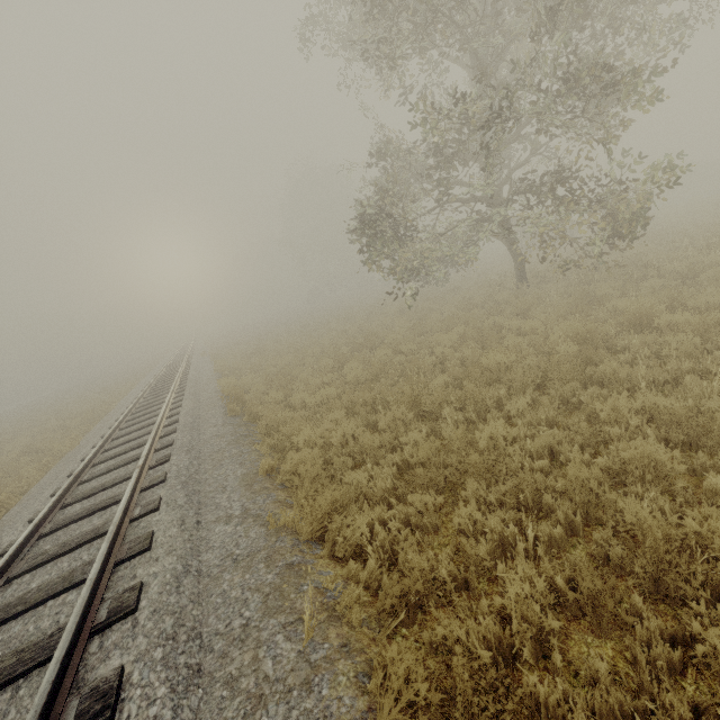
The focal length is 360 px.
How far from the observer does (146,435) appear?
33.2ft

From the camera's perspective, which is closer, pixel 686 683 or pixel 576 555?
pixel 686 683

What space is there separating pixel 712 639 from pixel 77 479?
33.5 feet

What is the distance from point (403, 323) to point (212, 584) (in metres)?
13.0

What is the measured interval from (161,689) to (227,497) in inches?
115

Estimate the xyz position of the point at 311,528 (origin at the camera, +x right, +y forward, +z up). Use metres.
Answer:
(-0.58, 4.24, -1.98)

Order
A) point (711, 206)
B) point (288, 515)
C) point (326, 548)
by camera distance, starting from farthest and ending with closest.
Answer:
point (711, 206)
point (288, 515)
point (326, 548)

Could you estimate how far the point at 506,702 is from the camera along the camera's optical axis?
248cm

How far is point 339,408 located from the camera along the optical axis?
8.23 m

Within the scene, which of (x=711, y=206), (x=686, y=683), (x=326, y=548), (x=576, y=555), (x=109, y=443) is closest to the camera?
(x=686, y=683)

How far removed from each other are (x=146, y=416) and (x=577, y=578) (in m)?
13.1

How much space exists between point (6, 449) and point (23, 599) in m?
17.2

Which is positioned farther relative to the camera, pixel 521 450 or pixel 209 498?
pixel 209 498

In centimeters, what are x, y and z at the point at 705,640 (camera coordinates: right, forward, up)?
(230, 239, -187)

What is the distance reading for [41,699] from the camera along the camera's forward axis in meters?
2.71

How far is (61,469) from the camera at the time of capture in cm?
1012

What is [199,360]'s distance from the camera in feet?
89.1

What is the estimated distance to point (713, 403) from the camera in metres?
4.46

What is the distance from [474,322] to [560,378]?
19.1 feet

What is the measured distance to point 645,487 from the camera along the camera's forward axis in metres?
3.73

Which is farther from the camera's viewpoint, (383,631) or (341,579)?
(341,579)

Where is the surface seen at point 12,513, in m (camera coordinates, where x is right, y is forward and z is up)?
(-7.66, 7.95, -3.39)

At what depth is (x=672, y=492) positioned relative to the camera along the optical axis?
3.75m
